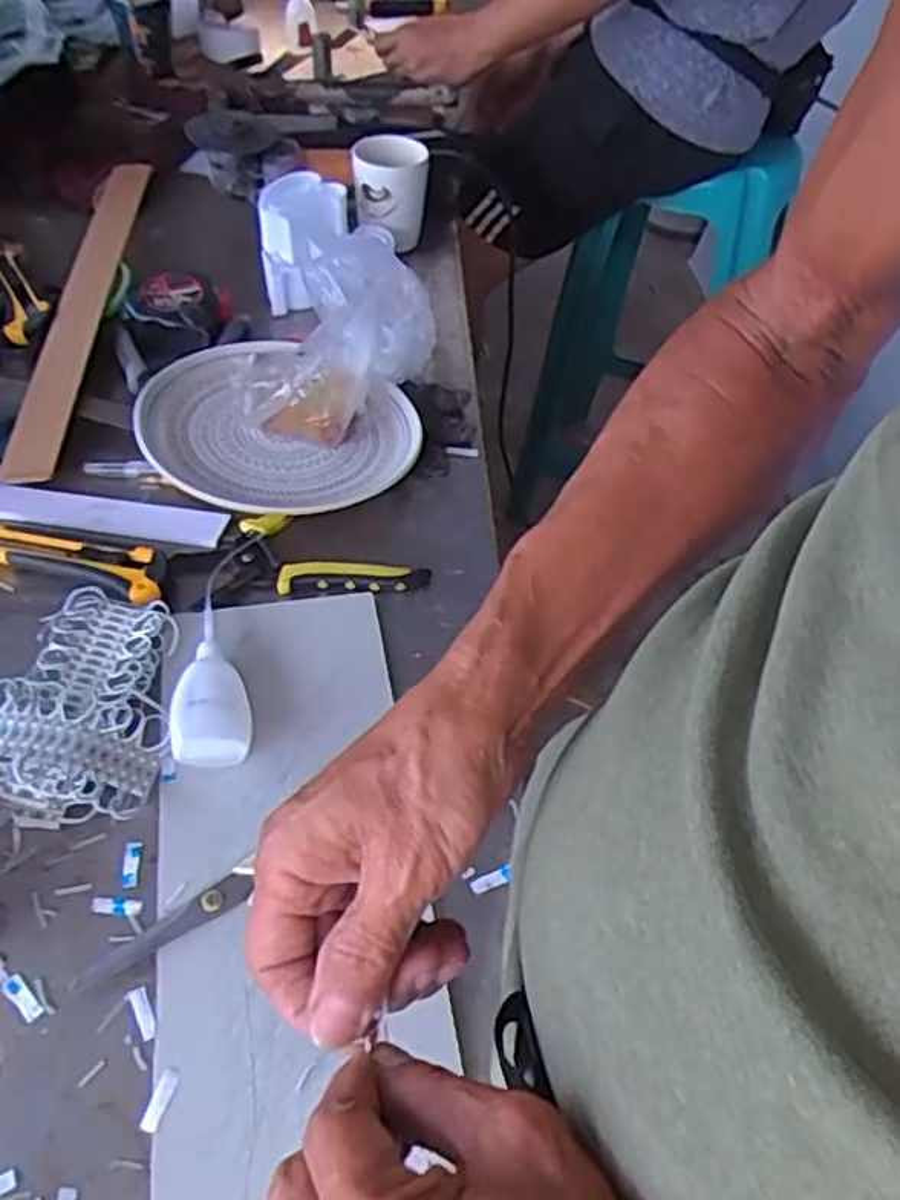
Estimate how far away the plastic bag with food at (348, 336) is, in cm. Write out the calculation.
Endpoints: (385, 232), (282, 438)
True span ≈ 18.3 cm
Apparent span = √((385 - 282)² + (438 - 232)²) = 230 px
Focal length ≈ 900 px
Distance from the camera = focal length × true span / apparent span = 900 × 18.3 / 230 = 71.6 cm
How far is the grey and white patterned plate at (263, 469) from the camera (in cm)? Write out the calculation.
Endpoints: (132, 428), (422, 428)
True span ≈ 22.1 cm
Apparent span = 422 - 132 = 290 px
Distance from the camera = focal length × true span / apparent span = 900 × 22.1 / 290 = 68.6 cm
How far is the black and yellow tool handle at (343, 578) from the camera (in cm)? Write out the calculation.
Endpoints: (275, 579), (431, 574)
True span ≈ 10.6 cm
Apparent span = √((431 - 275)² + (579 - 574)²) = 156 px
Distance from the camera = focal length × true span / apparent span = 900 × 10.6 / 156 = 61.2 cm
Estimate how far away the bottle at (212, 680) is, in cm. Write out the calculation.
Endpoints: (228, 553), (226, 768)
True span ≈ 13.5 cm
Apparent span = √((228 - 226)² + (768 - 553)²) = 215 px
Distance from the camera = focal length × true span / apparent span = 900 × 13.5 / 215 = 56.5 cm
